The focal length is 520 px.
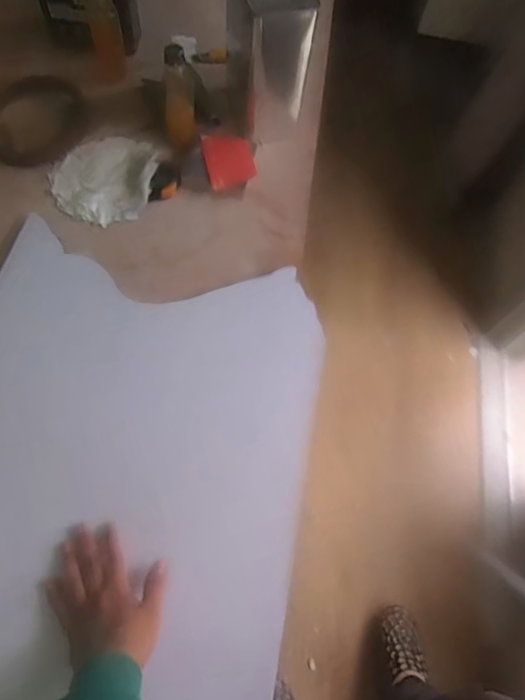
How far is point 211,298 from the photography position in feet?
2.603

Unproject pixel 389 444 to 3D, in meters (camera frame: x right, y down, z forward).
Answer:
(0.323, 0.241, 1.325)

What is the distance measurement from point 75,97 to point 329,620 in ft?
3.895

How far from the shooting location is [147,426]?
0.752 m

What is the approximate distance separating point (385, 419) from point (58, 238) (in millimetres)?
921

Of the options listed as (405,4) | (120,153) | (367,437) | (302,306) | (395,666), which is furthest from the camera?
(405,4)

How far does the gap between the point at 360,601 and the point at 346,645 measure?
0.313 feet

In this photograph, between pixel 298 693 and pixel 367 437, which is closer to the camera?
pixel 298 693

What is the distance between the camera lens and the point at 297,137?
89.5 cm

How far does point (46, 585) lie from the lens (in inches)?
23.35

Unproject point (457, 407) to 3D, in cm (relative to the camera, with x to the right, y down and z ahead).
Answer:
(52.2, 15.2, 138.9)

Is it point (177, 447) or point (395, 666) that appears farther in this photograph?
point (395, 666)

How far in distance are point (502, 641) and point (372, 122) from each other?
1750 millimetres

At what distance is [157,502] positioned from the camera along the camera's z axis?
728 mm

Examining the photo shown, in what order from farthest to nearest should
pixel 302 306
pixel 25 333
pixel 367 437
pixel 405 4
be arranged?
1. pixel 405 4
2. pixel 367 437
3. pixel 302 306
4. pixel 25 333

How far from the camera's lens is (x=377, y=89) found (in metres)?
1.996

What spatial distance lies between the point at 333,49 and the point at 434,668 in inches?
82.85

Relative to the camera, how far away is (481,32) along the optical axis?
5.408 feet

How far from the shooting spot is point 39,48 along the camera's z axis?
0.926m

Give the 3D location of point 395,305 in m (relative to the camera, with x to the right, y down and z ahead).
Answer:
(0.386, -0.129, 1.504)

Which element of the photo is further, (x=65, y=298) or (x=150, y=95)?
(x=150, y=95)

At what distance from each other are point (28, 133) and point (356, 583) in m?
1.157

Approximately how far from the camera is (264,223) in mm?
864
